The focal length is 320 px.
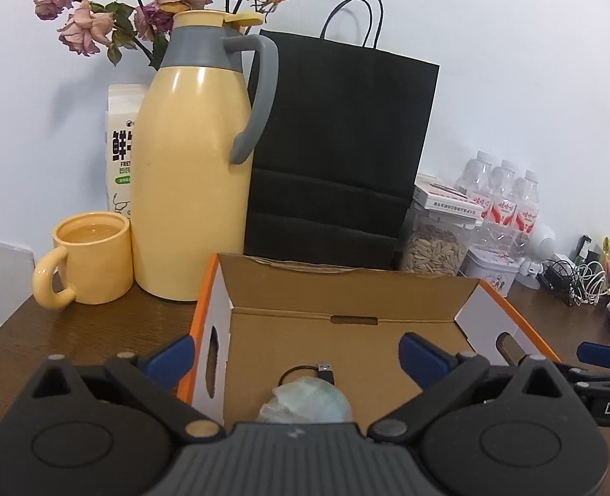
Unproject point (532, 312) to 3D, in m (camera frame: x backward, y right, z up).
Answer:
(-0.468, 0.416, -0.113)

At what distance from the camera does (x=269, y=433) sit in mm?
57

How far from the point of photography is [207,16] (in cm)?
24.5

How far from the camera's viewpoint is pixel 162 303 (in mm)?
334

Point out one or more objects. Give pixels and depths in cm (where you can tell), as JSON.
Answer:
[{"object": "black USB cable", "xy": [322, 371]}, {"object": "yellow thermos jug", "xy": [192, 176], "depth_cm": 29.2}, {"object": "milk carton", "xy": [122, 145], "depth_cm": 35.0}, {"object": "yellow mug", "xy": [89, 257], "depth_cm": 27.9}, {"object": "open cardboard box", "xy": [343, 295], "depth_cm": 35.3}]

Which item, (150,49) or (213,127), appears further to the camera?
(150,49)

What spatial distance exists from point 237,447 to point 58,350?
29.1 cm

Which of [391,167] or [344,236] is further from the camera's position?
[344,236]

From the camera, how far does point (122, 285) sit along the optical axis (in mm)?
322

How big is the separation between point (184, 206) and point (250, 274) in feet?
0.316

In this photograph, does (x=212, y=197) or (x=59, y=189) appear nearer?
(x=212, y=197)

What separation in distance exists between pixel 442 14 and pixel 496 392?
0.608m

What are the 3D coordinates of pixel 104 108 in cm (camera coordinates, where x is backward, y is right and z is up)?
(-48.6, -38.3, 27.3)

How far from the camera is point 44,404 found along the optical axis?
5.1cm

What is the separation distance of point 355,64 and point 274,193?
0.218 meters

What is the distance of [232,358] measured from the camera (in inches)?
11.13

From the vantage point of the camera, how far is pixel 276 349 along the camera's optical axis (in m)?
0.306

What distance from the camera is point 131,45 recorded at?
12.61 inches
